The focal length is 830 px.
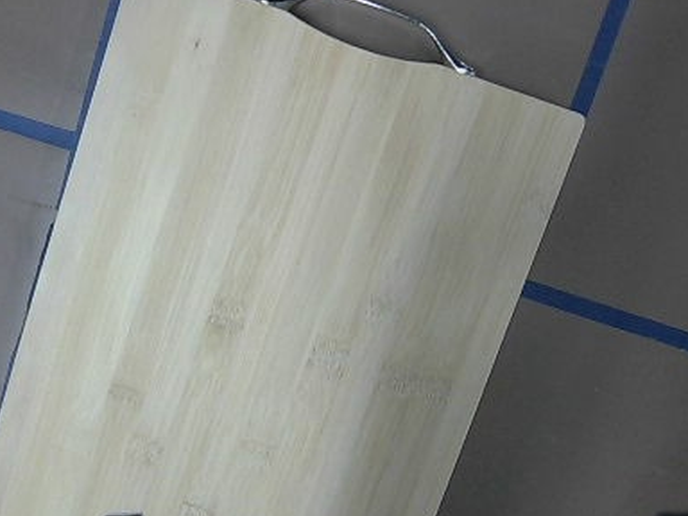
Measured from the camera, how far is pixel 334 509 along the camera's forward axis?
0.45 meters

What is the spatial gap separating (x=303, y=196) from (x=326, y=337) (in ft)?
0.25

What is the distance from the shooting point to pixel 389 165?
42.5 centimetres

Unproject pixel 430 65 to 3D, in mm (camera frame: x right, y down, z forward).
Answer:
(44, -97, 419)

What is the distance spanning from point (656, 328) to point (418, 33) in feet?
0.66

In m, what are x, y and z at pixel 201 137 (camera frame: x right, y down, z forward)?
(-0.073, -0.062, 0.424)

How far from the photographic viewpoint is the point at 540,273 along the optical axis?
443 millimetres

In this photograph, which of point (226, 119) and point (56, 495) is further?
point (56, 495)

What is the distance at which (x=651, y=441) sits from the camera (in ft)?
1.50

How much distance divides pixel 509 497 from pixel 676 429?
0.10 metres

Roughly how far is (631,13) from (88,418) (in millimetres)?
354

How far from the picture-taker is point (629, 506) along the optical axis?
0.46 meters

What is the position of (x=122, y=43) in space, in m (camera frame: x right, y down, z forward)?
(-0.113, -0.109, 0.419)

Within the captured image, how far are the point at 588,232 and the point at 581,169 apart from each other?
0.03 meters

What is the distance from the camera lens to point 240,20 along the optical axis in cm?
41.6

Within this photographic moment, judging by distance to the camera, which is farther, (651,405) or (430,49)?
(651,405)

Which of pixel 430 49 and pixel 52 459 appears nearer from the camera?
pixel 430 49

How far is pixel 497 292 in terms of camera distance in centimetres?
43.5

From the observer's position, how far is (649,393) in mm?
452

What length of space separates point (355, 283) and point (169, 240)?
0.328ft

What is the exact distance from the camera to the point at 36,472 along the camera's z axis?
45.3cm
